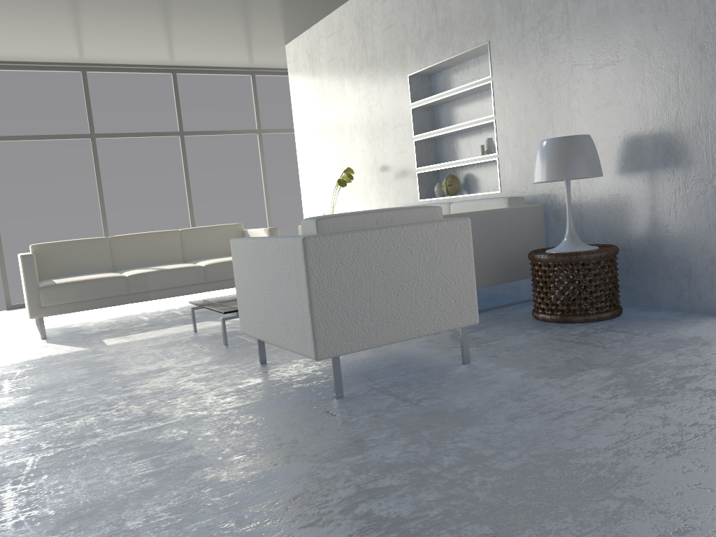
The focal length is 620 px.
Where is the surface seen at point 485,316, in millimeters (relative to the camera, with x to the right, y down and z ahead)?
(720, 270, 3497)

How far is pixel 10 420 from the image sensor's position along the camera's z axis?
238 cm

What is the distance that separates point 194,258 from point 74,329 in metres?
1.17

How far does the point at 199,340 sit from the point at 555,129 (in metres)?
2.44

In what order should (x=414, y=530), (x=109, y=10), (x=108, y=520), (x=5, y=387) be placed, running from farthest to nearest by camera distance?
1. (x=109, y=10)
2. (x=5, y=387)
3. (x=108, y=520)
4. (x=414, y=530)

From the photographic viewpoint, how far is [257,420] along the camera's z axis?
82.0 inches

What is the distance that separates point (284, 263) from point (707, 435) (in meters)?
1.43

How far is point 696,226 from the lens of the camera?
300 centimetres

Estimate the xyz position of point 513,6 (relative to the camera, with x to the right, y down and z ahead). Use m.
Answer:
(0.96, -1.61, 3.82)

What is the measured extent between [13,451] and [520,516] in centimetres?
163

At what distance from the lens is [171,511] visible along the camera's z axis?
148cm

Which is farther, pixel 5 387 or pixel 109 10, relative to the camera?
pixel 109 10

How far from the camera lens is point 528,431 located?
1.75 meters

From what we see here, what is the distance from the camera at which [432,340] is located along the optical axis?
3.03 m

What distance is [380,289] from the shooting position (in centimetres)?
229

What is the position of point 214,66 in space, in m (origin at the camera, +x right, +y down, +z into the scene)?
(-1.68, -2.37, 7.25)

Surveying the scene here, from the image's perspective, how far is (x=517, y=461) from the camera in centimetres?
156

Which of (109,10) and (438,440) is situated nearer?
(438,440)

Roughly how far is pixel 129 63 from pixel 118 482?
20.1 feet

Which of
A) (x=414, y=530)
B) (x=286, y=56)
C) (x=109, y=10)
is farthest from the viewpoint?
(x=286, y=56)

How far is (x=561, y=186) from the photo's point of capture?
3.68 meters

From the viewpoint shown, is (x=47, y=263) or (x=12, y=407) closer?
(x=12, y=407)

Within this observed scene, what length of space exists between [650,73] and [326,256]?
6.73 feet
